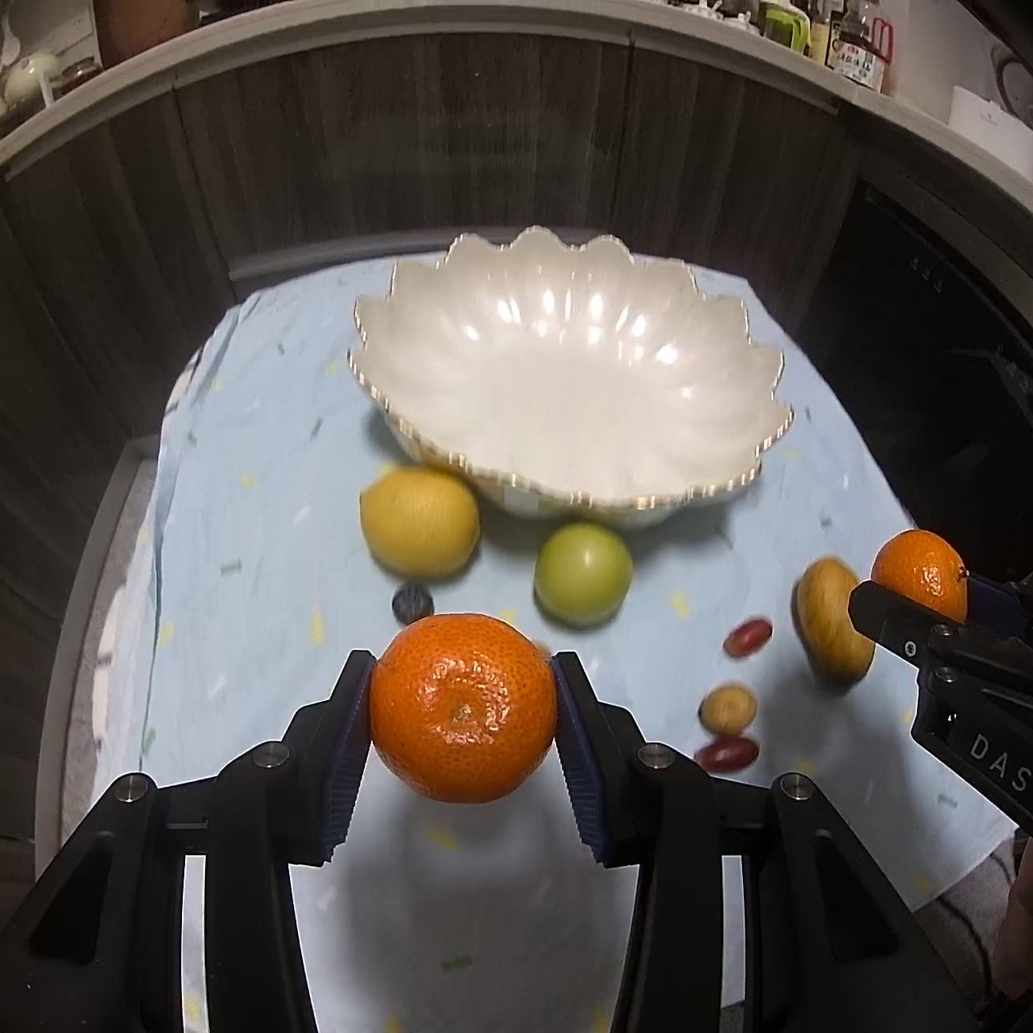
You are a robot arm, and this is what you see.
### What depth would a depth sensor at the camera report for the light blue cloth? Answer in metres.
Approximately 0.288 m.

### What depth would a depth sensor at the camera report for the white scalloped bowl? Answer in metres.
Approximately 0.283 m.

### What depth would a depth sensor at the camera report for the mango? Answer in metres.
Approximately 0.206 m.

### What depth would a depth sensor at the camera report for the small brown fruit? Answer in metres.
Approximately 0.197 m.

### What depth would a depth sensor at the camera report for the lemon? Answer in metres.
Approximately 0.225 m.

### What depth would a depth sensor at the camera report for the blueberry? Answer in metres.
Approximately 0.242 m.

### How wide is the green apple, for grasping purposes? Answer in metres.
0.047 m

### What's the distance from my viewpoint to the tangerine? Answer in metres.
0.094 m.

